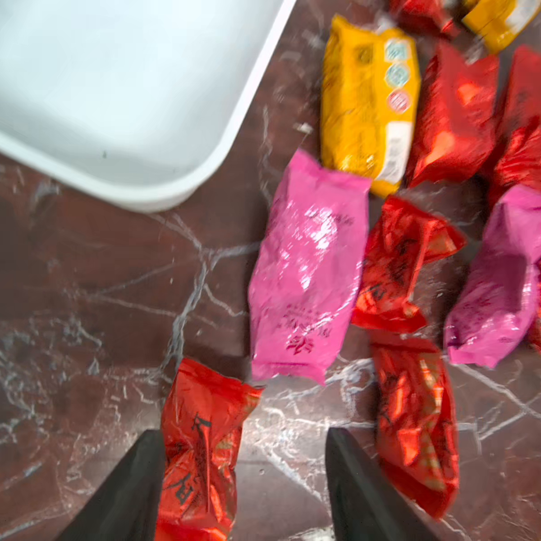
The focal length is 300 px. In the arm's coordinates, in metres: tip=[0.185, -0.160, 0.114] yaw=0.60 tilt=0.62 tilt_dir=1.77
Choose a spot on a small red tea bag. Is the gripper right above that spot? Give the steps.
Small red tea bag: pixel (417, 425)
Going straight down, the gripper lands at: (208, 382)
Offset right in the image ≈ 0.132 m
Offset up in the image ≈ -0.032 m
Image right, in the arm's axes = (cos(yaw), sin(yaw)) = (cos(0.60), sin(0.60)) = (0.825, 0.565)
Image up, in the arm's axes = (-sin(yaw), cos(yaw)) = (-0.565, 0.825)
Move = offset right · image right + offset up · image up = 0.132 · (0.825, 0.565) + (-0.032) · (-0.565, 0.825) = (0.127, 0.048) m
Target = tip + move = (0.185, -0.160) + (0.127, 0.048) = (0.312, -0.112) m
Distance to move = √(0.127² + 0.048²) = 0.136 m
Lined up (within 0.02 m)? 0.136 ≥ 0.02, so no
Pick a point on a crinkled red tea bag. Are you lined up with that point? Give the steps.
Crinkled red tea bag: pixel (453, 139)
Going straight down, the gripper lands at: (208, 382)
Offset right in the image ≈ 0.178 m
Offset up in the image ≈ 0.151 m
Image right, in the arm's axes = (cos(yaw), sin(yaw)) = (cos(0.60), sin(0.60)) = (0.825, 0.565)
Image up, in the arm's axes = (-sin(yaw), cos(yaw)) = (-0.565, 0.825)
Move = offset right · image right + offset up · image up = 0.178 · (0.825, 0.565) + 0.151 · (-0.565, 0.825) = (0.062, 0.225) m
Target = tip + move = (0.185, -0.160) + (0.062, 0.225) = (0.247, 0.065) m
Distance to move = √(0.062² + 0.225²) = 0.233 m
Lined up (within 0.02 m)? 0.233 ≥ 0.02, so no
